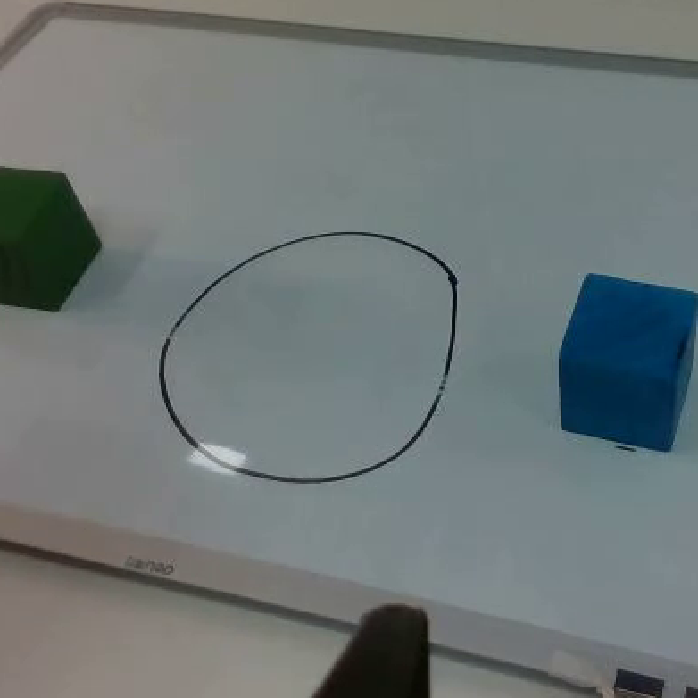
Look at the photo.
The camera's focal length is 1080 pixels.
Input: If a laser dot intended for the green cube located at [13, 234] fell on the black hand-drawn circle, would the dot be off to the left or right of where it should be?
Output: right
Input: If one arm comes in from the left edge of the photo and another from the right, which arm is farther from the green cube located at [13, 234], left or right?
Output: right
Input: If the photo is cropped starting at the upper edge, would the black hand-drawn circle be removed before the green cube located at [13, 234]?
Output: no
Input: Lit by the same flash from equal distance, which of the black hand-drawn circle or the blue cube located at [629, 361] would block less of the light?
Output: the blue cube
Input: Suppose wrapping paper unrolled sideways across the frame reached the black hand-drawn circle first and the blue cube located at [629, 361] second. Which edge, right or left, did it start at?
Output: left
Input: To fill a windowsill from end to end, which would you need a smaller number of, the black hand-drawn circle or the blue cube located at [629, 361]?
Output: the black hand-drawn circle
